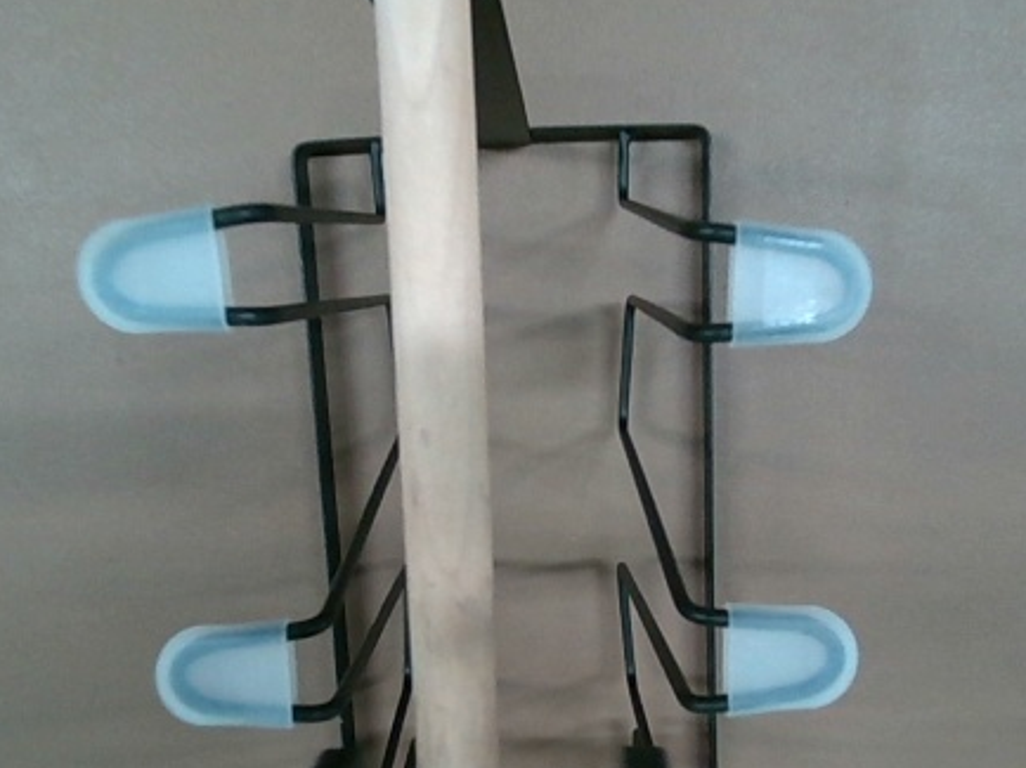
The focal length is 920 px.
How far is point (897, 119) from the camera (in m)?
0.29
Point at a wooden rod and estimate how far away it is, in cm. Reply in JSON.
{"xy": [431, 157], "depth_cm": 12.5}
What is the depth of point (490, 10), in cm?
14.4
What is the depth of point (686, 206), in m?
0.29
